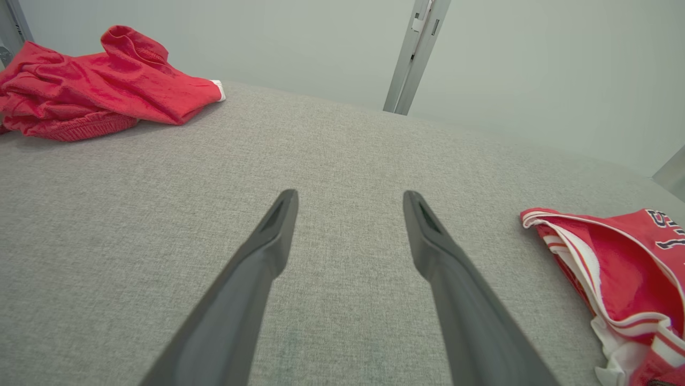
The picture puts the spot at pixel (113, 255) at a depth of 16.7cm.
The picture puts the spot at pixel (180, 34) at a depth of 65.3cm.
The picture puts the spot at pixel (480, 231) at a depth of 24.6cm.
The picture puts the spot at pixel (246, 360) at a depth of 6.3cm.
